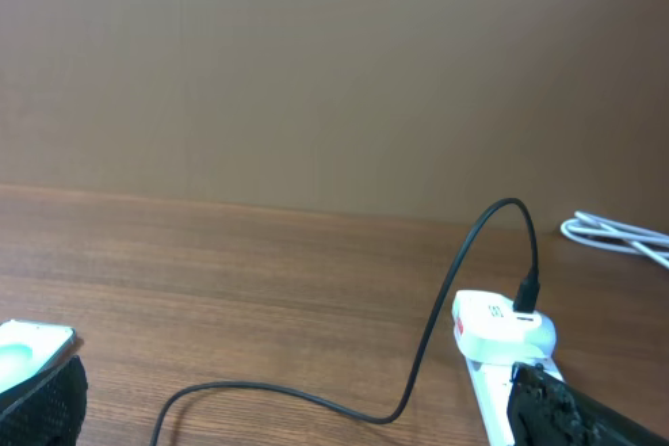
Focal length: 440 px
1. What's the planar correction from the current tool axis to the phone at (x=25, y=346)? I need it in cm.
Left 22.3 cm and down 16.6 cm.
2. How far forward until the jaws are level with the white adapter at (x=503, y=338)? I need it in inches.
Roughly 7.6 in.
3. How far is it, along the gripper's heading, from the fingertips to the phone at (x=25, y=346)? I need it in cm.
Roughly 20.7 cm.
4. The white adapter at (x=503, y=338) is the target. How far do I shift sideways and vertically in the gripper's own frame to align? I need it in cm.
Right 15.2 cm and down 14.3 cm.
